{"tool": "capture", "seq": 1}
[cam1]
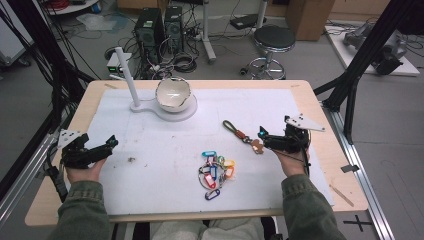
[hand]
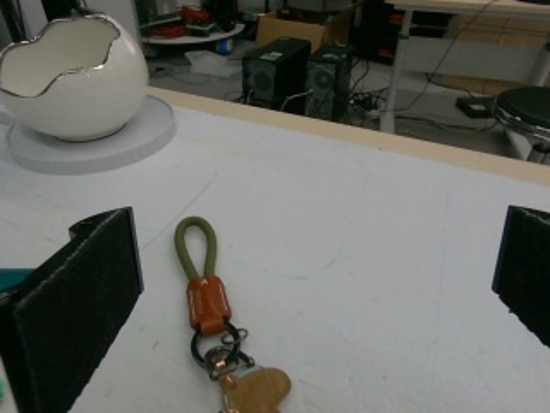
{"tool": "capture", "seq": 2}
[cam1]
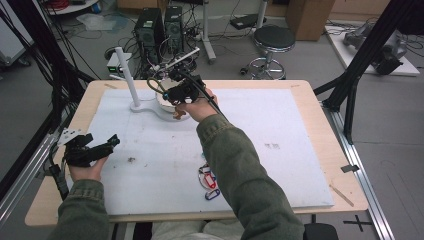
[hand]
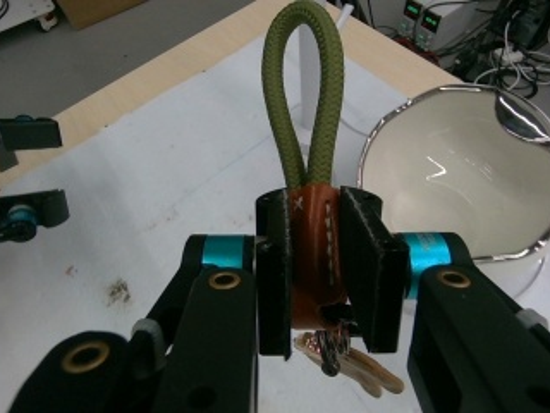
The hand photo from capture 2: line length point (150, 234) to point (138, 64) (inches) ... 52.2
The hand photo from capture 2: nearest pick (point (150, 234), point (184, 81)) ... point (150, 234)
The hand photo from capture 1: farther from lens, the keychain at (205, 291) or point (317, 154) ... point (317, 154)
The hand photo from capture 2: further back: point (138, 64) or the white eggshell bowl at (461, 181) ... point (138, 64)
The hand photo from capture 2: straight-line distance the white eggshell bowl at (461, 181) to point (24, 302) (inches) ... 14.8
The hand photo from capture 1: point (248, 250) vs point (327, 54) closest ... point (248, 250)
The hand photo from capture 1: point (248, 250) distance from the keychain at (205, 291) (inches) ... 2.1
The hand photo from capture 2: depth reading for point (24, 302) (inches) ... 12.4
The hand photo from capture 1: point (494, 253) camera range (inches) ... 10.8
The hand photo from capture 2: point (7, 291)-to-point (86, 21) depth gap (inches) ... 50.2
